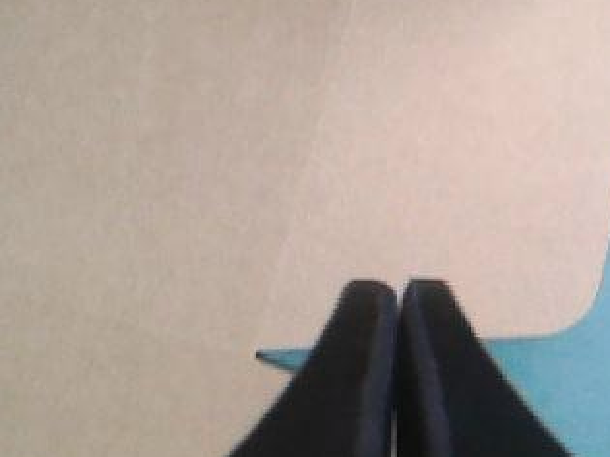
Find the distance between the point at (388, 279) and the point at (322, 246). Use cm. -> I'd say 2.3 cm.
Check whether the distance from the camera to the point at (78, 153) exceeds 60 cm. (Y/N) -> N
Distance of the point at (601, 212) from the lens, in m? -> Its depth is about 0.300 m.
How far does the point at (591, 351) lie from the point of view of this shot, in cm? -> I'd estimate 30.1 cm.
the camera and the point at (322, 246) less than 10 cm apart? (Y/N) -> N
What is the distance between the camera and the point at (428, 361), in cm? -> It's 9.8 cm away.
